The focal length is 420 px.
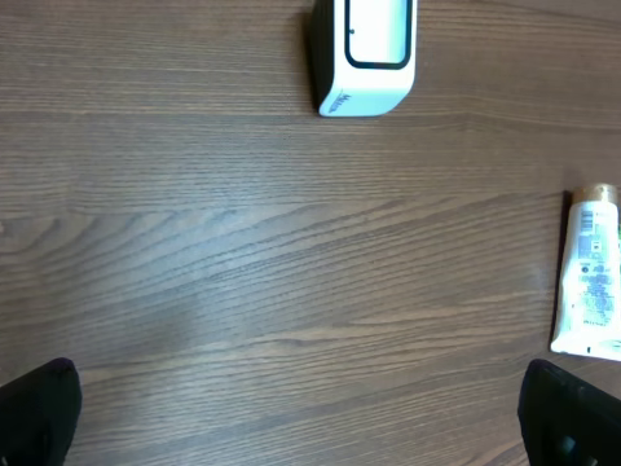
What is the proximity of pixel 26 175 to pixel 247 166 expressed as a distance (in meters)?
0.183

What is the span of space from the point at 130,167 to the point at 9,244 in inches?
4.29

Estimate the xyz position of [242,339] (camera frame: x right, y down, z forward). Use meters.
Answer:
(-0.061, 0.096, 0.374)

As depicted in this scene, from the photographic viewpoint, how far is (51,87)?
337mm

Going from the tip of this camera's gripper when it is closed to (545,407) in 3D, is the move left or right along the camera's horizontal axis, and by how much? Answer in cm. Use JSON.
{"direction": "right", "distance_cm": 5.1}

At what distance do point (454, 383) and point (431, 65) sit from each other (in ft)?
1.196

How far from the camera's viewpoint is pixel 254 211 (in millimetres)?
394

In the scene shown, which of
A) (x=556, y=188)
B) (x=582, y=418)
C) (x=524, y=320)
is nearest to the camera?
(x=582, y=418)

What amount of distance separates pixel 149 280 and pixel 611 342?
0.509 m

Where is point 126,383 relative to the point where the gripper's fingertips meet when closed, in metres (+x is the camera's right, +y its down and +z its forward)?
(-0.145, 0.088, 0.238)

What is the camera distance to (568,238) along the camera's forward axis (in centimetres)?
54.0

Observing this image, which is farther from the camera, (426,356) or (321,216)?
(426,356)

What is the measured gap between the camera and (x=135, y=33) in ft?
1.214

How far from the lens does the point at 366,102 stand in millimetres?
419

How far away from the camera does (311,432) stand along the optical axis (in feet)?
1.276

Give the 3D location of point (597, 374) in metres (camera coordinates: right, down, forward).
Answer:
(0.367, 0.182, 0.547)

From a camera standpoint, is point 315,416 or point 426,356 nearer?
point 315,416

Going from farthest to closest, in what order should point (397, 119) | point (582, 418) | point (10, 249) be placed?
point (397, 119), point (10, 249), point (582, 418)

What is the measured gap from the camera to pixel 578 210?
53.7 cm

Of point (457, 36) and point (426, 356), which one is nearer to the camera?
point (426, 356)

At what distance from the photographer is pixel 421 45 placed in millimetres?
499

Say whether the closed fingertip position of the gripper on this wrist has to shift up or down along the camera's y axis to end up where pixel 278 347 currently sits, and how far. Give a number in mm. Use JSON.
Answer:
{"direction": "down", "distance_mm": 72}

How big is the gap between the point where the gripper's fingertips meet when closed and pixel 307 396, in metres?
0.320

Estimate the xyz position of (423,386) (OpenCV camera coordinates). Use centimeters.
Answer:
(11.8, 16.1, 44.3)

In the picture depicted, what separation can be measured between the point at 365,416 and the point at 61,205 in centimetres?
33.6

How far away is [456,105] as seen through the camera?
0.509 metres

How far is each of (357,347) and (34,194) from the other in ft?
1.041
